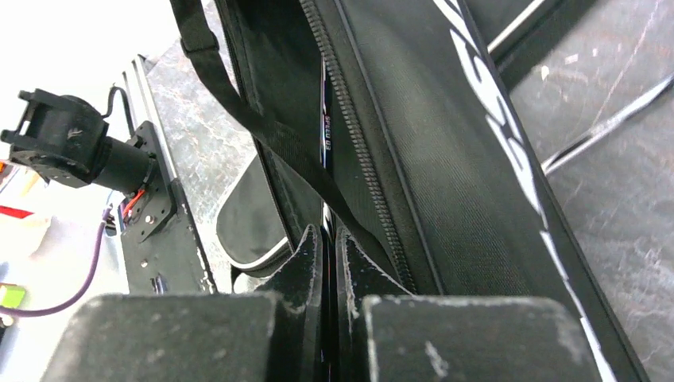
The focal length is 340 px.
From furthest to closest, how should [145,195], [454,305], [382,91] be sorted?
[145,195]
[382,91]
[454,305]

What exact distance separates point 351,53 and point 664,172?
19.6 cm

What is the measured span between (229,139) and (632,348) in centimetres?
39.1

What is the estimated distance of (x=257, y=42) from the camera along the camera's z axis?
8.28 inches

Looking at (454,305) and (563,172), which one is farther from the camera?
(563,172)

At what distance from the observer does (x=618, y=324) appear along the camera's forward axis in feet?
0.563

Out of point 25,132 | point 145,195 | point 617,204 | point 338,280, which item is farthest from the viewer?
point 145,195

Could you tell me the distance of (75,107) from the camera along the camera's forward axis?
1.214ft

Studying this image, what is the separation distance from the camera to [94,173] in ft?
1.310

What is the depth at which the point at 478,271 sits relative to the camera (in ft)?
0.394

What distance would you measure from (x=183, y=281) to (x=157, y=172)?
0.163 m

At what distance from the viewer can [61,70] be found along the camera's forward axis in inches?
23.81

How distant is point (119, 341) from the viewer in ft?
0.102

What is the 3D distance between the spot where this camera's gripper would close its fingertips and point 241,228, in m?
0.189

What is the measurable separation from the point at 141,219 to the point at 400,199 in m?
0.418

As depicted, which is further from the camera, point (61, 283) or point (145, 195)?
point (61, 283)

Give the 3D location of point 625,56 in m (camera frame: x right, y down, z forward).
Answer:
(0.187, -0.087, 0.219)

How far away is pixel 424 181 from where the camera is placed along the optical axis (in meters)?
0.121

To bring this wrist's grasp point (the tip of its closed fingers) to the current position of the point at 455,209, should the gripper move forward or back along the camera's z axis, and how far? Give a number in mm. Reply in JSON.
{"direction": "back", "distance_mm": 26}

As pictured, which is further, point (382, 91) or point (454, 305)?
point (382, 91)

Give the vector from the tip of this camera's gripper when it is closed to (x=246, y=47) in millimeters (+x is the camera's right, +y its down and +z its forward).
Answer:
(-52, -105, 59)

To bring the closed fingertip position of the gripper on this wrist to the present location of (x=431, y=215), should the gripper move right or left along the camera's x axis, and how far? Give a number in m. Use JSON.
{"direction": "right", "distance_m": 0.035}

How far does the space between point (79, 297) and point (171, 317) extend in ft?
1.769

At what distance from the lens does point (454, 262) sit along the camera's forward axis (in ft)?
0.390

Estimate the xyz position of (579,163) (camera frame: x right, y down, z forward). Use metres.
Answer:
(0.152, -0.018, 0.213)

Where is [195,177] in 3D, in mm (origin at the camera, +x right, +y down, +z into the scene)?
(-170, -17, 419)

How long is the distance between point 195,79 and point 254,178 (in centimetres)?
25.4
